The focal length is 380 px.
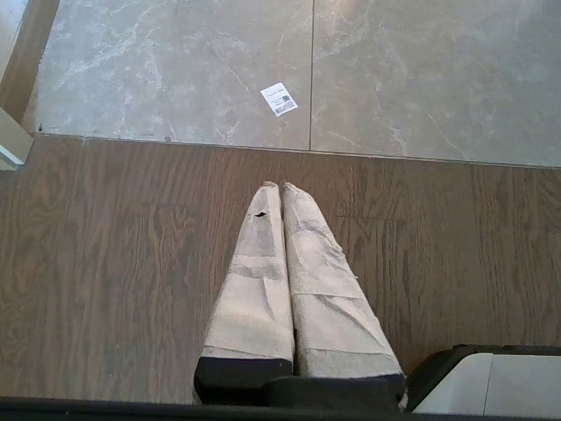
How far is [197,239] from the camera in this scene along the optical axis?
69.1 centimetres

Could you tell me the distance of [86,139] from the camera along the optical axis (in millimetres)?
742

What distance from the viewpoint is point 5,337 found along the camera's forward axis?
1.984 feet

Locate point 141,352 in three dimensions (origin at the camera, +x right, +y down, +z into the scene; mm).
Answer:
(-235, 240, 614)

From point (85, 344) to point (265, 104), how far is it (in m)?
0.57

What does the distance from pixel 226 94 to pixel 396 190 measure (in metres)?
0.40

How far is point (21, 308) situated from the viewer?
2.040 feet

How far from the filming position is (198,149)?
757 mm

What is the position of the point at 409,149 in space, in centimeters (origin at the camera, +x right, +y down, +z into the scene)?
(25.5, -12.1, 79.1)

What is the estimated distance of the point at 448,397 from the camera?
40.7 centimetres

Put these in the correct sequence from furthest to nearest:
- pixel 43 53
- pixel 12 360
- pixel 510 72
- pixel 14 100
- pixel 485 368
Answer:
pixel 510 72
pixel 43 53
pixel 14 100
pixel 12 360
pixel 485 368

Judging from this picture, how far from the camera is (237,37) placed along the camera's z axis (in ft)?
2.84

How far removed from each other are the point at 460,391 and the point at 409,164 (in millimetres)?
468

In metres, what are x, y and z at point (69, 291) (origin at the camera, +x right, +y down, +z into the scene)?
(-0.374, 0.144, 0.637)

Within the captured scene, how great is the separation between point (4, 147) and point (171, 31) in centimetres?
44.2

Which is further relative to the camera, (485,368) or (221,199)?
(221,199)

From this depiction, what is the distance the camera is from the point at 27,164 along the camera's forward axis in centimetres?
71.1

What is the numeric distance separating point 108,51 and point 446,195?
2.560 ft

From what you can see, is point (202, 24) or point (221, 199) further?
point (202, 24)

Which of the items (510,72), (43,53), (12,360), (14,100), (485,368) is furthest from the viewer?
(510,72)

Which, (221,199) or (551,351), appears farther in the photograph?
(221,199)

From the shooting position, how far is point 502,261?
2.381 feet

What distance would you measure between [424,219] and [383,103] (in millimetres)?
261
